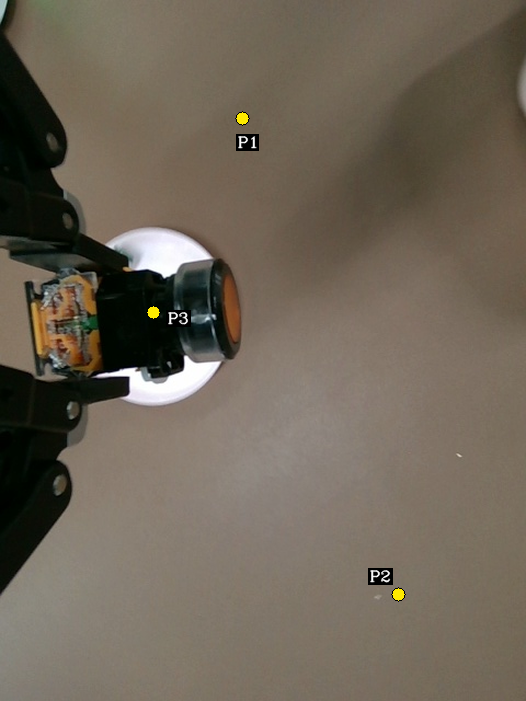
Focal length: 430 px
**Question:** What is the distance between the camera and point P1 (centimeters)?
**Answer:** 43.4

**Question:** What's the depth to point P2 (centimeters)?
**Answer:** 42.4

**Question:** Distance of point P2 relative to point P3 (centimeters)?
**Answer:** 41.9

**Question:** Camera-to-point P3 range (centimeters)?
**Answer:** 14.1

